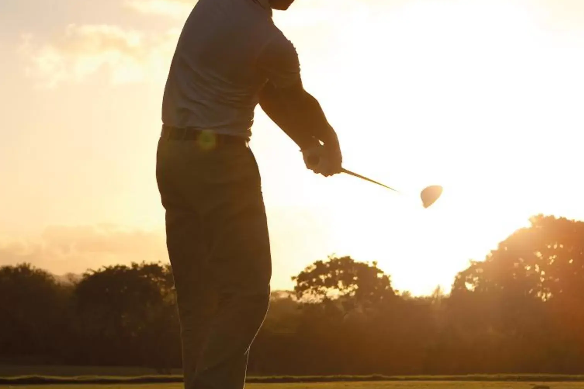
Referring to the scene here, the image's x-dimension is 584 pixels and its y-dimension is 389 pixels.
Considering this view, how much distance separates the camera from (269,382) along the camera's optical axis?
2678 centimetres

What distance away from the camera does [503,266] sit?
2889 inches

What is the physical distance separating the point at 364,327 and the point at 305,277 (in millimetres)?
9027

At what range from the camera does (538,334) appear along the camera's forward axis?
224 feet

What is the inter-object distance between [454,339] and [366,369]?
5.92 meters

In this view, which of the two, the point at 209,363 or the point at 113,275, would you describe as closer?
the point at 209,363

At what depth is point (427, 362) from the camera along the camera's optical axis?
63.2 metres

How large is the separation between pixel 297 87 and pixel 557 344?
63466mm

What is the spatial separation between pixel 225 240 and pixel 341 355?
60.5 metres

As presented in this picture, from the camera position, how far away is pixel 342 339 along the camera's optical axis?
67.3 metres

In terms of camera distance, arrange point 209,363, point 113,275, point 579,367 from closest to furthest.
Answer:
point 209,363 < point 579,367 < point 113,275

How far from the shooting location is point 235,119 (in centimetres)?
653

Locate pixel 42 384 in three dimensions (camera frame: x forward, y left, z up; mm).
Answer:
(28321, 6854, -5238)

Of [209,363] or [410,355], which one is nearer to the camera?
[209,363]

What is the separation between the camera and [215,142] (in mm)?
6468

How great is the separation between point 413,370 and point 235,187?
188ft

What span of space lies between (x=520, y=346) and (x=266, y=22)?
61969 mm

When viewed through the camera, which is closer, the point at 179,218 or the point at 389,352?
the point at 179,218

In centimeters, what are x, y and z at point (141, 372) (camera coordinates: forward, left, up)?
(6165, 897, -1064)

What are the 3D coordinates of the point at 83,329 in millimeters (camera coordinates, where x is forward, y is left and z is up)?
(77797, 15782, -10170)

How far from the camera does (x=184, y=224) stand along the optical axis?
669cm

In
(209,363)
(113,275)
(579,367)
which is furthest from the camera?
(113,275)

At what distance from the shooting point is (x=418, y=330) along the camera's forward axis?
228 ft
